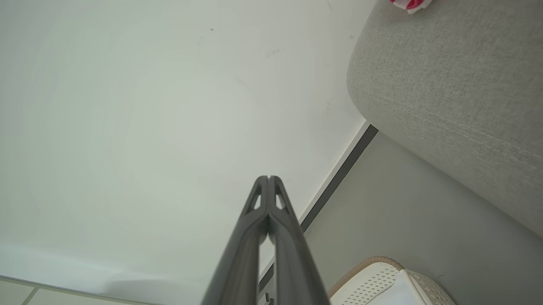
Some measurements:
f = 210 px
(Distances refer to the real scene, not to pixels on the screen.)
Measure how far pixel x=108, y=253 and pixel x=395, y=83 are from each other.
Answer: 110.8 centimetres
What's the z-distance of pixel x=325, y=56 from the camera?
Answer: 56.4 centimetres
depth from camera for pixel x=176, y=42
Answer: 50.8 centimetres
